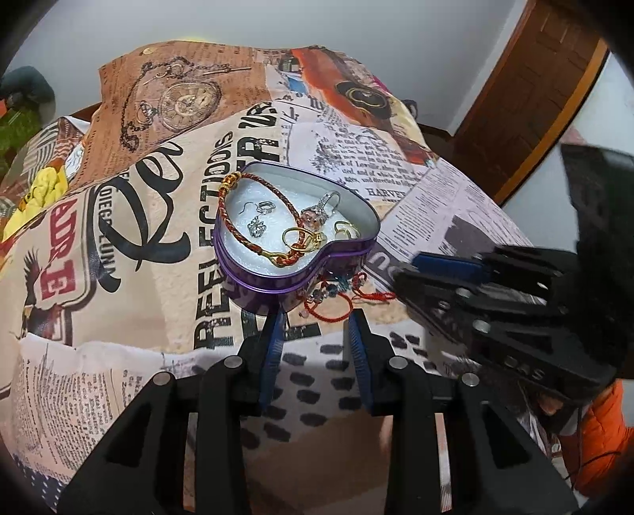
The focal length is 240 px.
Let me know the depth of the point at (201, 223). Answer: approximately 6.4 inches
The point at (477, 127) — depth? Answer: approximately 57.9 inches
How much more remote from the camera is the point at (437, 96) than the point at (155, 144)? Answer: approximately 44.1 inches
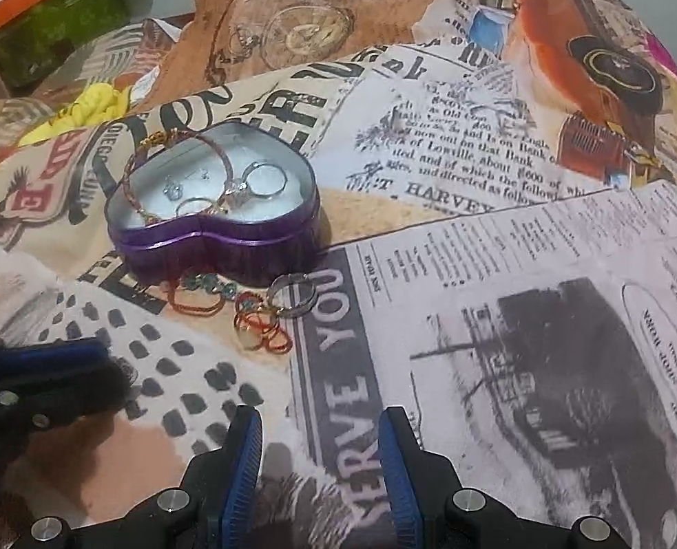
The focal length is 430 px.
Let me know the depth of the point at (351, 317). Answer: approximately 6.8 inches
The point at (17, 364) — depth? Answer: approximately 4.4 inches
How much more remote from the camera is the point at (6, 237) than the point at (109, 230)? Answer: approximately 2.6 inches
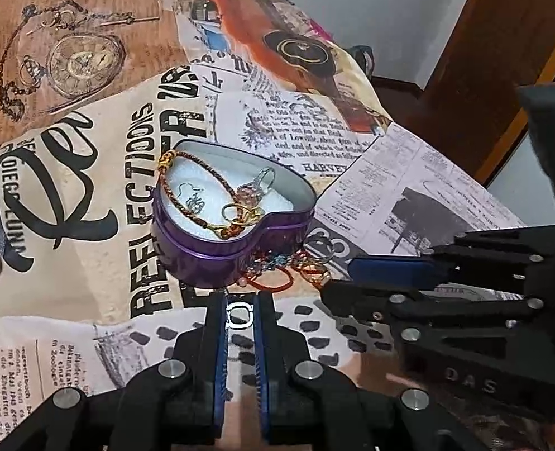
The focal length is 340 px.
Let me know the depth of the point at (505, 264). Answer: approximately 5.6 inches
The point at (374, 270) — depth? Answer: approximately 7.4 inches
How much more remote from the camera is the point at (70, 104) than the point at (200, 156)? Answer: approximately 6.8 inches
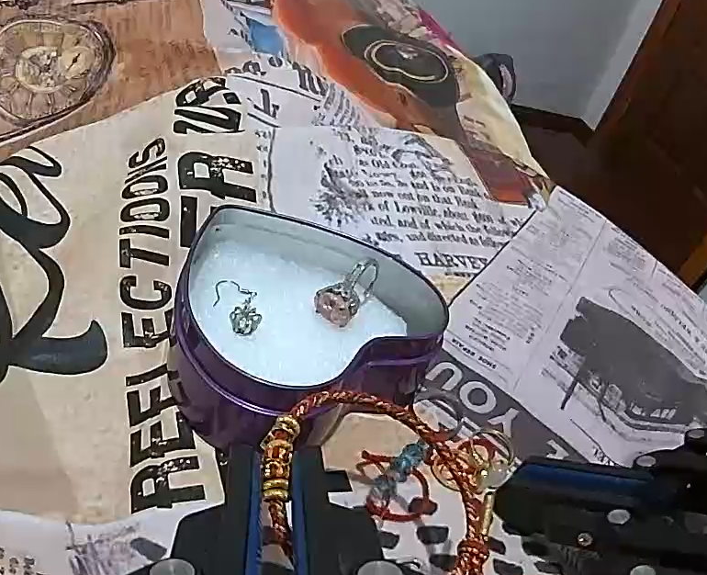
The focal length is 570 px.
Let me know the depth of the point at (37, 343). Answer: approximately 7.5 inches
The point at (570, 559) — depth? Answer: approximately 6.5 inches
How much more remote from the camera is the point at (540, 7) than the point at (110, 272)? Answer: approximately 58.0 inches
